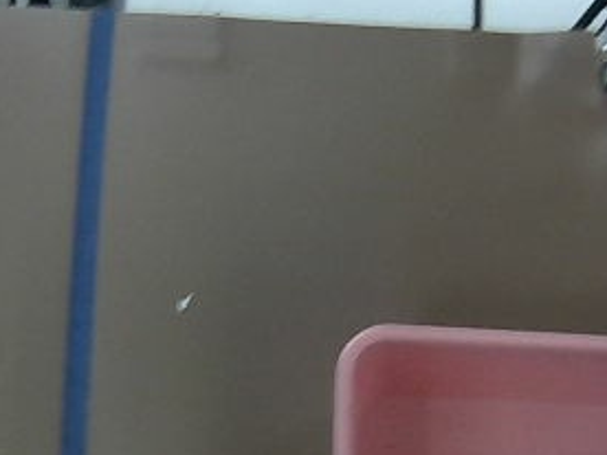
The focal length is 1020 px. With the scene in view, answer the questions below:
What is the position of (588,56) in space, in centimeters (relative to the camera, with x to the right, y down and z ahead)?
(11.8, -7.0, 43.0)

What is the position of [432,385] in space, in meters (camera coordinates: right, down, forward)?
(0.047, 0.057, 0.366)

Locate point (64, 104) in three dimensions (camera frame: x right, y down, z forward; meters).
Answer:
(-0.098, -0.050, 0.425)

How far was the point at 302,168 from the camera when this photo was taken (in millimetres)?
418

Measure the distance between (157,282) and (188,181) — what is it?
0.142 feet

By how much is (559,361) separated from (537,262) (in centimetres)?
10.3

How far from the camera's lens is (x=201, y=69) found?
1.408ft

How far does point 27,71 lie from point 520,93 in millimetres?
203

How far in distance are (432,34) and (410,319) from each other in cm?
12.1

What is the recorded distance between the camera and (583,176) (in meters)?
0.42

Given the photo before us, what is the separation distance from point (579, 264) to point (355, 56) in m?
0.12

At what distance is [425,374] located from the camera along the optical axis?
0.34 m

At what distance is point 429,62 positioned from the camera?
1.411ft

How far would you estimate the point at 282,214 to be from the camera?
41.3 cm

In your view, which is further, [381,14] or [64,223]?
[381,14]

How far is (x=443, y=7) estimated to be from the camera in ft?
1.64

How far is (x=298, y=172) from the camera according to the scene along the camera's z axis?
418 mm

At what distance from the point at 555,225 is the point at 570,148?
0.03 m

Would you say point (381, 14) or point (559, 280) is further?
point (381, 14)

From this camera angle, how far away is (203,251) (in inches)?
16.12
